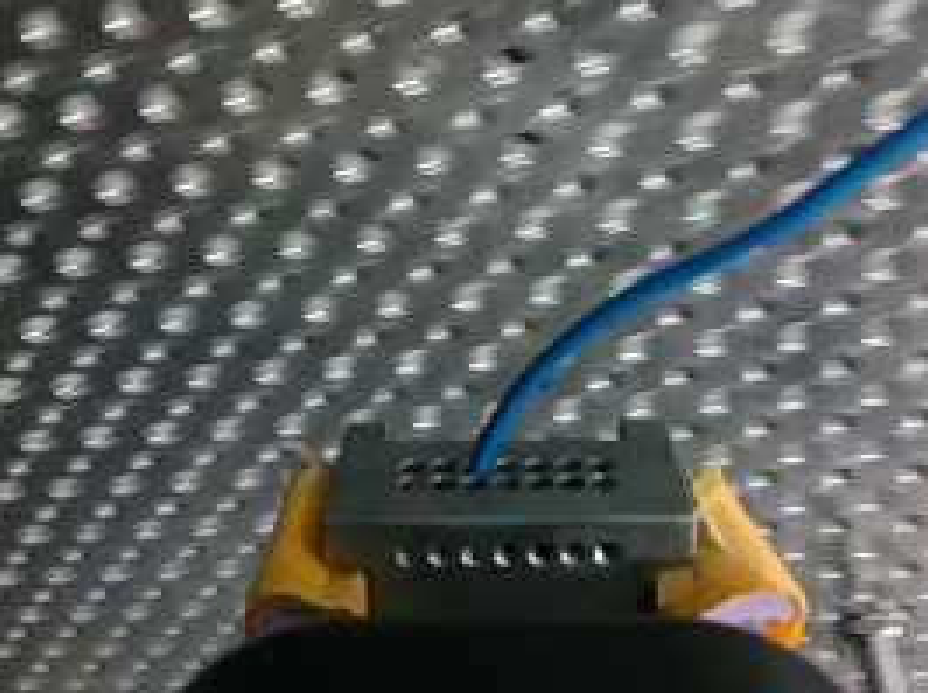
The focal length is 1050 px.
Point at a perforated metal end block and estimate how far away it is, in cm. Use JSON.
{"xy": [541, 540], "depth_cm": 11.5}
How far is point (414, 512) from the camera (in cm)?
11.6
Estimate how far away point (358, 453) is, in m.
0.13
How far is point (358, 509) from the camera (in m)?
0.12
